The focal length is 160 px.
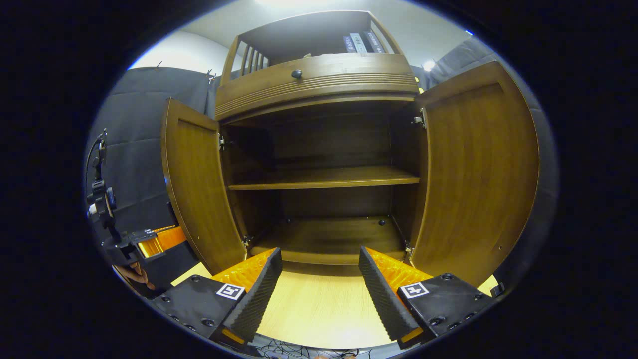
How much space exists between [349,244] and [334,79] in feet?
1.840

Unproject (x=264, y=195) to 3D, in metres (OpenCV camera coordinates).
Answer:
(-0.230, 0.056, 0.642)

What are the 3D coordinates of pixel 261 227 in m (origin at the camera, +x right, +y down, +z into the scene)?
(-0.235, 0.200, 0.598)

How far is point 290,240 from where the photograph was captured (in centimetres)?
57.0

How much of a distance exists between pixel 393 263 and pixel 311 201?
652 millimetres

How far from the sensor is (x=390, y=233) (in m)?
0.546

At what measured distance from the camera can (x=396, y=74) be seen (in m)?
0.255

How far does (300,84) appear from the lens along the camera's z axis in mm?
302

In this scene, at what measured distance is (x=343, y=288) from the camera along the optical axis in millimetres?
403

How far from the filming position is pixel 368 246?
490mm

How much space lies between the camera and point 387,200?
0.683m

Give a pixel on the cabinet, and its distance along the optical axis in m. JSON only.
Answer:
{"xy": [319, 80], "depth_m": 0.293}

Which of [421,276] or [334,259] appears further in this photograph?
[334,259]

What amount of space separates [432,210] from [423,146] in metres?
0.157

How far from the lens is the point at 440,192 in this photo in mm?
245

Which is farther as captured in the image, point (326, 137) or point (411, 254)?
point (326, 137)

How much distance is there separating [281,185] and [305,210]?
40.1cm
